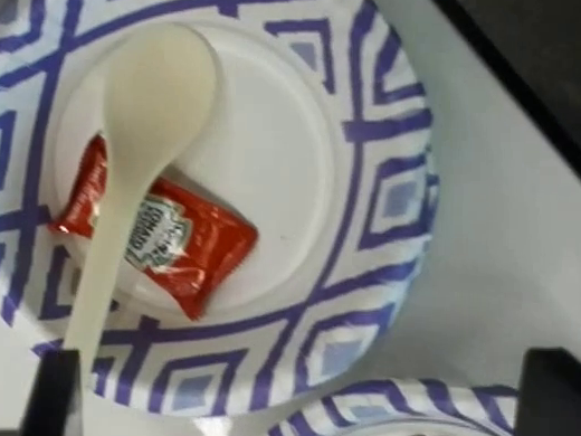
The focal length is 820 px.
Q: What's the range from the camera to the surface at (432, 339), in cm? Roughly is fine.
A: 29
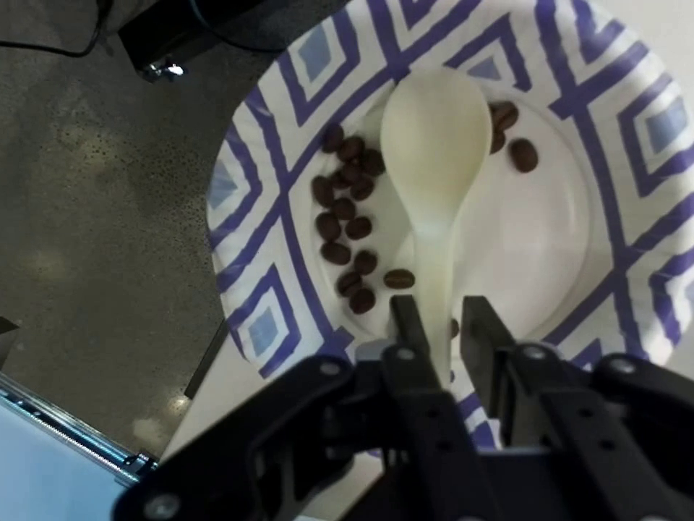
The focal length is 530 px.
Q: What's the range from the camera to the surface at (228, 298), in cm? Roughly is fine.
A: 17
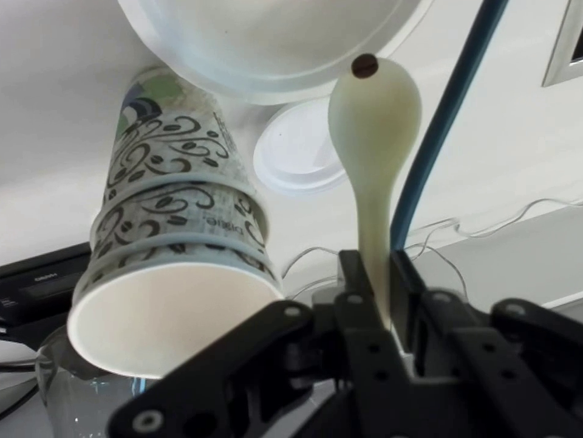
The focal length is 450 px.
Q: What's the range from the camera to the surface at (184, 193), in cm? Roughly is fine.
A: 19
